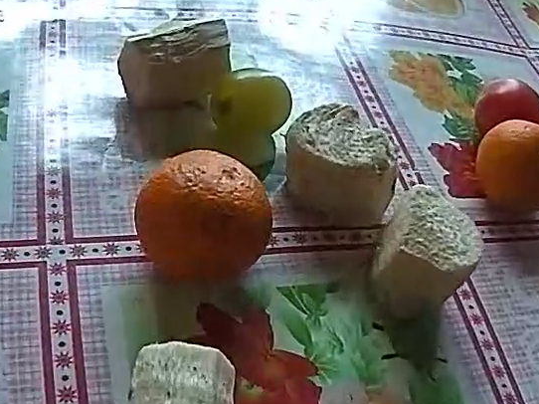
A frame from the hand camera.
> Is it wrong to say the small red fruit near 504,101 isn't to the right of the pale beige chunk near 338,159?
yes
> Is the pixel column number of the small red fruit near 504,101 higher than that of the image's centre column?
yes
